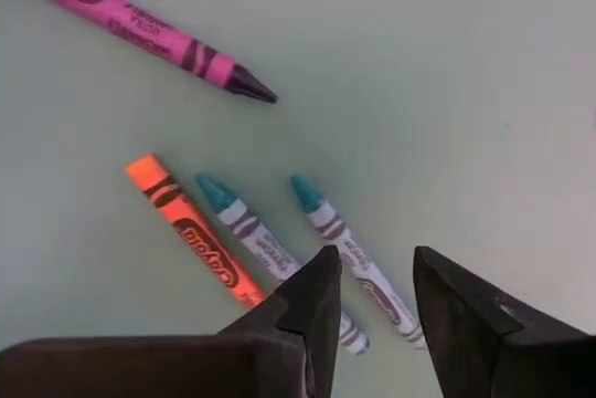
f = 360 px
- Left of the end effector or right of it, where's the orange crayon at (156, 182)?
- Left, as far as I can tell.
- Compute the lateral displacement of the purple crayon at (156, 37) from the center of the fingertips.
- 5 cm to the left, more or less.
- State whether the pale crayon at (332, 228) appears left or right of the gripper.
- It's left for the pale crayon at (332, 228).
